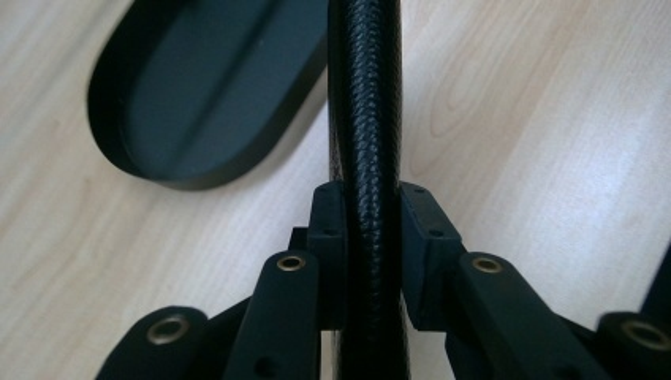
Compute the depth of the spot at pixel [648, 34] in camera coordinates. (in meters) It's 0.214 meters away.
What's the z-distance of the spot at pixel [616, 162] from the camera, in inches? Around 7.9 inches.
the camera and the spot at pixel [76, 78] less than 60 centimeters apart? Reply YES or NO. YES
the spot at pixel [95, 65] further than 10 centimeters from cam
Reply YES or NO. YES
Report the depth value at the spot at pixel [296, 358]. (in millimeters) About 48 millimeters from the camera.
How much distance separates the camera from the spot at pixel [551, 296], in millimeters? The spot at pixel [551, 296] sits about 192 millimeters away.
